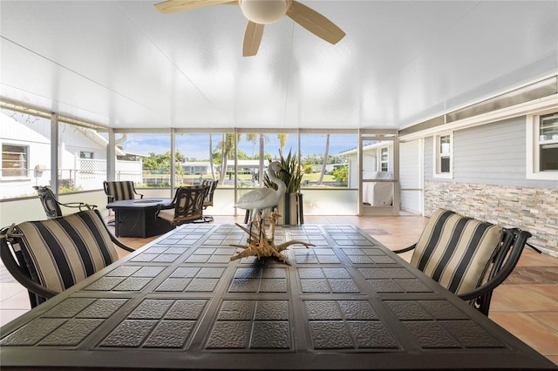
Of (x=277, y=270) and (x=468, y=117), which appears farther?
(x=468, y=117)

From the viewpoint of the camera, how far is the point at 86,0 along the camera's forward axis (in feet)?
6.97

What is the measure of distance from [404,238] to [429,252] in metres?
3.77

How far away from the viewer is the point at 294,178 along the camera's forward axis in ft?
11.0

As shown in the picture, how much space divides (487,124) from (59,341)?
6.85 m

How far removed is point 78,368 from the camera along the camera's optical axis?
673 millimetres

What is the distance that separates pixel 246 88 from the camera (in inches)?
168

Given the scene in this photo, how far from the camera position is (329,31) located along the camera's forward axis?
1.85 meters

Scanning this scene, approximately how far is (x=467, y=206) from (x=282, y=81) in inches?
193

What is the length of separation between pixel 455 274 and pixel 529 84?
13.7 feet

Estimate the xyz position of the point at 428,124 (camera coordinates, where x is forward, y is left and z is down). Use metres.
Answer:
(6.66, -3.60, -1.48)

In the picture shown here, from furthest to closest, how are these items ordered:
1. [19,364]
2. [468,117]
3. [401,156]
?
[401,156] > [468,117] > [19,364]

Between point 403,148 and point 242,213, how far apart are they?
18.0 feet

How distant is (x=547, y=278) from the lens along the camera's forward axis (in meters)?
3.21

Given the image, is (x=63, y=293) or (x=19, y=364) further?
(x=63, y=293)

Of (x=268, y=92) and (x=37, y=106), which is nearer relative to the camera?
(x=268, y=92)

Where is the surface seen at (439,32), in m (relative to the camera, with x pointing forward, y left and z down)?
(2.56, -1.49, -1.42)

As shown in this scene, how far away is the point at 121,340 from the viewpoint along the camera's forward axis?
30.8 inches

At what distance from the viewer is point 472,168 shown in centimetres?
589

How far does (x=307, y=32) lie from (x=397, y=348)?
8.39ft

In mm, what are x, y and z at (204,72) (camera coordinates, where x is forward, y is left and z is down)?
(3623, 978, -1481)

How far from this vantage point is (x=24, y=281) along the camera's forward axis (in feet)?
3.99

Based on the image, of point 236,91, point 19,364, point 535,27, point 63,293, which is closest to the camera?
point 19,364
